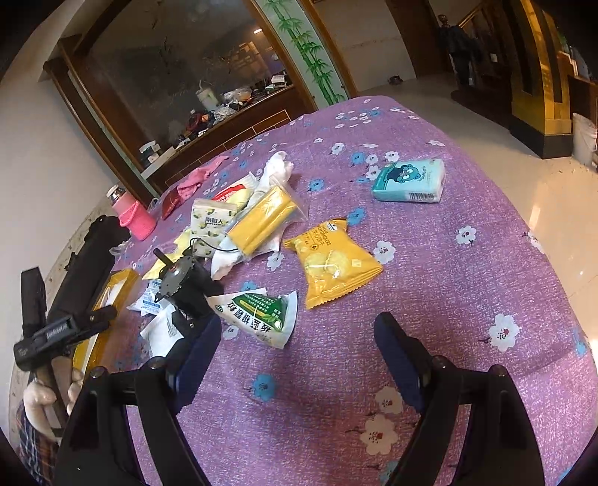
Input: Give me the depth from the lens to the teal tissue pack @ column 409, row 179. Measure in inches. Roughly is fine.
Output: 8 inches or so.
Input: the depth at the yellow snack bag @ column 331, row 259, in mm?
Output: 181 millimeters.
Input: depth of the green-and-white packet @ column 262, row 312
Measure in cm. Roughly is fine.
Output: Around 18 centimeters.
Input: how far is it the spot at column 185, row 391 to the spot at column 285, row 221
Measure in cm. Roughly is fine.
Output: That's roughly 21 centimeters.
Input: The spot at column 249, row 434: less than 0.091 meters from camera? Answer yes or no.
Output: no
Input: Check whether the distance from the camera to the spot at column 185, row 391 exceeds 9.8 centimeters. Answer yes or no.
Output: no
